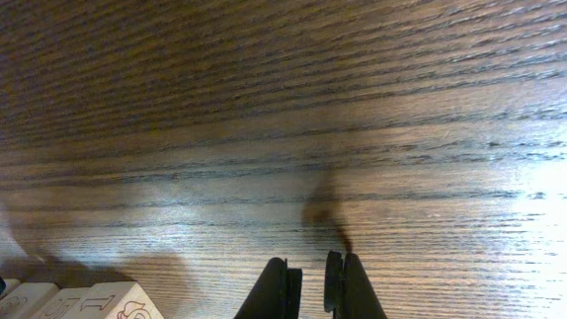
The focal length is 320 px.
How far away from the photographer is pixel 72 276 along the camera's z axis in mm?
161

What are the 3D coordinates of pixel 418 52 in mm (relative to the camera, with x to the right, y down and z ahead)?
(29, -23, 67)

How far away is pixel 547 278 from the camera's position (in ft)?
0.265

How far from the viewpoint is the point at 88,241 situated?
14.1 cm

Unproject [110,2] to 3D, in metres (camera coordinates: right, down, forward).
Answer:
(-0.045, -0.041, 0.084)

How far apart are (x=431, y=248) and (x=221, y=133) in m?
0.067

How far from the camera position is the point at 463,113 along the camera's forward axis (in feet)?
0.227

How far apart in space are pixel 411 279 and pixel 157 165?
3.45 inches

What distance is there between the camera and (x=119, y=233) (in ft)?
0.431

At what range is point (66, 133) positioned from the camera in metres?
0.113

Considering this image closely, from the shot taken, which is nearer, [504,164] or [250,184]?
[504,164]

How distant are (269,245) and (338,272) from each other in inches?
1.28

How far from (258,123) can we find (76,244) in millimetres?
115

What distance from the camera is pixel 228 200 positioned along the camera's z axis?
0.104 m

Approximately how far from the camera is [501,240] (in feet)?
0.263

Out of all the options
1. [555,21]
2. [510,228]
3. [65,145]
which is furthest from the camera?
[65,145]

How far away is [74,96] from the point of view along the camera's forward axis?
10.4 centimetres

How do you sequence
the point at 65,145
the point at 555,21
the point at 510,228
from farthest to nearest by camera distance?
the point at 65,145 > the point at 510,228 > the point at 555,21

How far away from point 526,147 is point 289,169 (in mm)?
56

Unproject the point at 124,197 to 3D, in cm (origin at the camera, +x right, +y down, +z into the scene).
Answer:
(-5.8, 1.4, 11.9)

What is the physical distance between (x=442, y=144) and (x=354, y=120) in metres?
0.021
